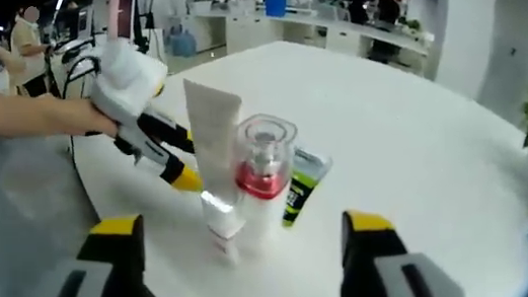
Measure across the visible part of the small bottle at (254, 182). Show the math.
Actual span: about 4.1 cm
Edge pixels: (235, 180), (288, 187)
Span in pixels = sqrt((288 - 235)^2 + (187 - 180)^2) = 53 px
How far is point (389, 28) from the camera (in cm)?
260.5
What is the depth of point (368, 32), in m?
2.005
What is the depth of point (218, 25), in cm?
374.4
